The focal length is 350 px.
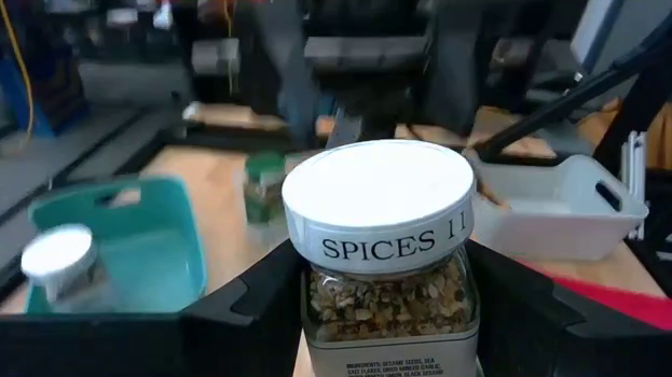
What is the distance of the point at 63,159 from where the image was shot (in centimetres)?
200.9

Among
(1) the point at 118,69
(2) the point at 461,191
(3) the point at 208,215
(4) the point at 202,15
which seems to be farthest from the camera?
(1) the point at 118,69

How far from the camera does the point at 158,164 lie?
562mm

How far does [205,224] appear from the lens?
458 millimetres

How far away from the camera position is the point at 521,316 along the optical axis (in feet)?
0.226

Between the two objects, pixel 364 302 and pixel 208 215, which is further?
pixel 208 215

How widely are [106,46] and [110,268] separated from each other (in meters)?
3.527

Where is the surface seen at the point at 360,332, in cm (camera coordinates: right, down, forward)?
(0.5, 3.1, 7.6)

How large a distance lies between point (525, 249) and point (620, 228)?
0.338 ft

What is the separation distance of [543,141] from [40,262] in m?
0.808

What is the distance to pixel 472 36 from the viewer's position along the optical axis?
147mm

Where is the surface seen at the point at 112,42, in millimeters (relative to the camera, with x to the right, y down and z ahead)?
(-1978, -1294, 3089)

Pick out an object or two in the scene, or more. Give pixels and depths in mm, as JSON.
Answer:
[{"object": "white cap", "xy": [376, 193], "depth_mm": 75}, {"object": "green jar", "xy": [264, 182], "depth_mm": 370}]

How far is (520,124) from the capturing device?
1.695 feet

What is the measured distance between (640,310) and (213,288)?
1.502ft

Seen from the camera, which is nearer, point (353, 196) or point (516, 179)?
point (353, 196)

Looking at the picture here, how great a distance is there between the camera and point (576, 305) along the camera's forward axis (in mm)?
62

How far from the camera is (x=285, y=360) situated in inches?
3.17
